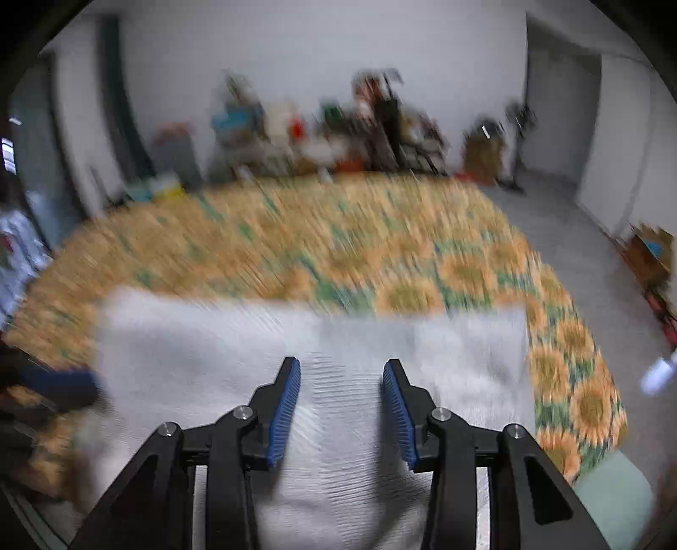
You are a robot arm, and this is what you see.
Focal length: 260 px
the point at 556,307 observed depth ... 0.24m
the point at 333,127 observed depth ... 1.80m
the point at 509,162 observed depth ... 2.01m
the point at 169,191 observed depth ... 1.81m
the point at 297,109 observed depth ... 1.79m
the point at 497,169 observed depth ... 1.95m
